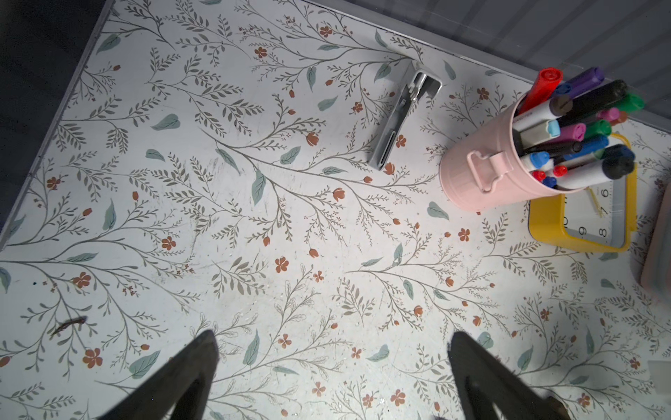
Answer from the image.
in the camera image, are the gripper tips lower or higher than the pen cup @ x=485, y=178 The gripper tips are lower in the camera image.
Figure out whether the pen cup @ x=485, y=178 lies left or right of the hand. With the gripper as reference, the pen cup @ x=485, y=178 sits to the right.
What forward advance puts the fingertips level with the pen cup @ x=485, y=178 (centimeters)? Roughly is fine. Depth-wise, along the approach, the pen cup @ x=485, y=178 lies in front of the fingers by 16 centimeters.
